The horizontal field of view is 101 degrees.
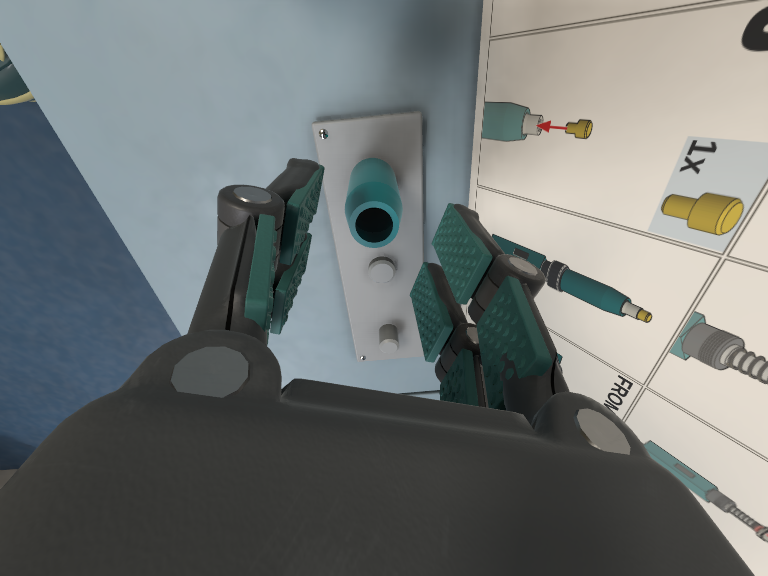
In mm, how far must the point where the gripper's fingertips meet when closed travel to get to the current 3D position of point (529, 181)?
116

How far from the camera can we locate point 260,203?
78 millimetres

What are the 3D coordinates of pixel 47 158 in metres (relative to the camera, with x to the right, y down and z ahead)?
(-1.005, -0.387, 0.939)

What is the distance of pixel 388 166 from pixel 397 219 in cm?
6.7

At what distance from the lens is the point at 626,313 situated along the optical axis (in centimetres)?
16.4

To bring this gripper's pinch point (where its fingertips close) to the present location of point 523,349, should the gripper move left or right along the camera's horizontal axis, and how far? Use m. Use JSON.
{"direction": "right", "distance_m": 0.034}

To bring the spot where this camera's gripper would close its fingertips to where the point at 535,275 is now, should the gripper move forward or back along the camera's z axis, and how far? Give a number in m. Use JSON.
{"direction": "back", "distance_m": 0.036}

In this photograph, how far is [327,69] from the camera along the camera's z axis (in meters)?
0.187

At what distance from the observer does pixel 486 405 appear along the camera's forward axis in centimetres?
9.3

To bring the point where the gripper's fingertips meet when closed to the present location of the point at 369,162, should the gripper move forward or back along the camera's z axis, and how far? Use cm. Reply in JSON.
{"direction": "forward", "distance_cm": 7.0}

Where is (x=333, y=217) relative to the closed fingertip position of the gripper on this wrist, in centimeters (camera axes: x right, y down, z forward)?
(-3.3, -3.9, 10.3)

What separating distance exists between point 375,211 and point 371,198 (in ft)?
0.184

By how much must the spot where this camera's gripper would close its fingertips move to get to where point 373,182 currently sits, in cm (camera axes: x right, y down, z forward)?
(-0.1, -4.2, 3.5)

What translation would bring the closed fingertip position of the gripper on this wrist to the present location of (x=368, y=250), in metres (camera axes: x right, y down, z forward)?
(-0.008, -0.017, 0.120)

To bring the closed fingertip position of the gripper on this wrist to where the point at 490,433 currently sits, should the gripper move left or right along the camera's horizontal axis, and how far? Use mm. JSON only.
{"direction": "right", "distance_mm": 19}

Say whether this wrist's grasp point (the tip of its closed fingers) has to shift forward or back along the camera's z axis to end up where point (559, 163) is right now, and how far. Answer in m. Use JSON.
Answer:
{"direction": "forward", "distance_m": 0.037}

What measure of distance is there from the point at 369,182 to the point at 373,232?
29 millimetres

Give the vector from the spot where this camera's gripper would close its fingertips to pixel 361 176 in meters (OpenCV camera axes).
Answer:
(-0.008, -0.050, 0.049)

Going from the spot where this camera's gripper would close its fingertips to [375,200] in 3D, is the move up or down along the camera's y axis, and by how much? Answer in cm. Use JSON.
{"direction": "up", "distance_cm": 2.9}

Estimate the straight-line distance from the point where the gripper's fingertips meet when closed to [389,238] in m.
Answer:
0.036
